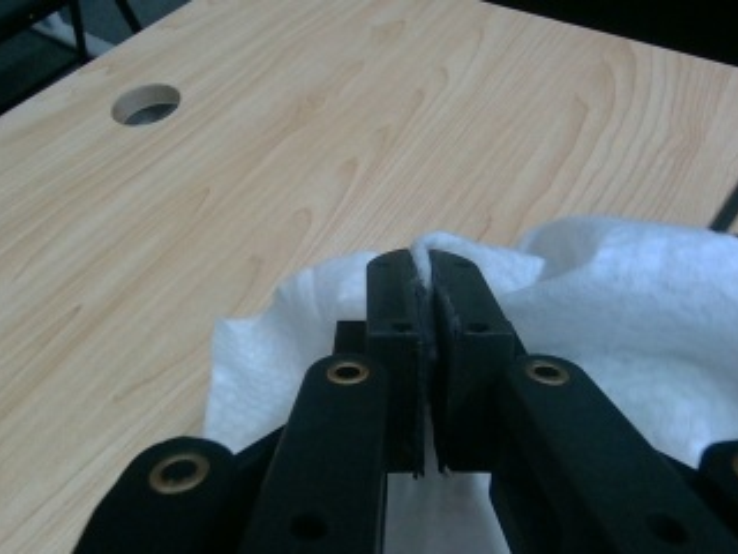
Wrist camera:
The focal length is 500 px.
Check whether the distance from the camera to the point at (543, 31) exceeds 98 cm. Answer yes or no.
No
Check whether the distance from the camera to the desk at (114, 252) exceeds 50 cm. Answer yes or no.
No
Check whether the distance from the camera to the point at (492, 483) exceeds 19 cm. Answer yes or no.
No
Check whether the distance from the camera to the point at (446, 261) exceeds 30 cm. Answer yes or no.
No
